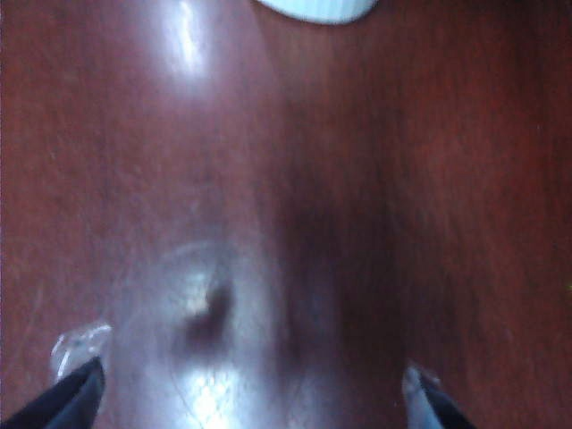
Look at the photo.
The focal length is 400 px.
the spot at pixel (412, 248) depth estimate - 22.3cm
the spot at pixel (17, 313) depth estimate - 21.1cm
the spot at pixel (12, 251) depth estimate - 21.5cm
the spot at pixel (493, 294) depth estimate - 22.1cm
